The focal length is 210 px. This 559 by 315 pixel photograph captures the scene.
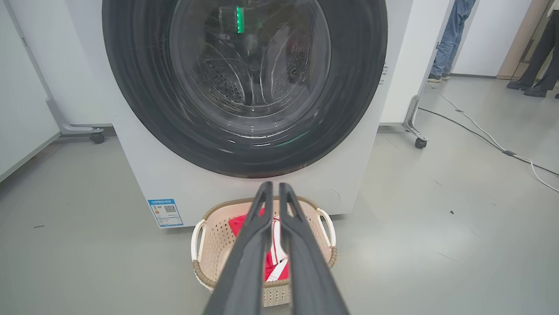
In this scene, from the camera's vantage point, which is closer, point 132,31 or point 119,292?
point 132,31

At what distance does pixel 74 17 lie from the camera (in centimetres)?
32.4

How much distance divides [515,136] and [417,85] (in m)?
0.91

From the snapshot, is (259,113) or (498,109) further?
(498,109)

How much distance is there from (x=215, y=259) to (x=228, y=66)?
45.3cm

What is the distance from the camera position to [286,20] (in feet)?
1.23

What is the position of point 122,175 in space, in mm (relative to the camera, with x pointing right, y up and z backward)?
(-669, -20, -881)

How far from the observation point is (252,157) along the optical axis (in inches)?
18.84

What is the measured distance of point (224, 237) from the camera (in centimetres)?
56.7

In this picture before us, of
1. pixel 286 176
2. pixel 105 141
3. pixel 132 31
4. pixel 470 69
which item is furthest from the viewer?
pixel 470 69

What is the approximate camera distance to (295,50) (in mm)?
413

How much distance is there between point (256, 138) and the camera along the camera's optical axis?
1.589 ft

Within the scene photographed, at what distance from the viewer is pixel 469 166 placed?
3.388 ft

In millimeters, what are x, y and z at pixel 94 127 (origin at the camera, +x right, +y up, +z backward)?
(-1000, 231, -1104)

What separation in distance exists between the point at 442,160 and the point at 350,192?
2.461ft

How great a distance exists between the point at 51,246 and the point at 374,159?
125.5cm

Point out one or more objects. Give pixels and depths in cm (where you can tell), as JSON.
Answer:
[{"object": "cable", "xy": [495, 143]}, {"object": "basket", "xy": [218, 208], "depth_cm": 53.4}]

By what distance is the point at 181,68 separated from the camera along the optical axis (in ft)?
1.34
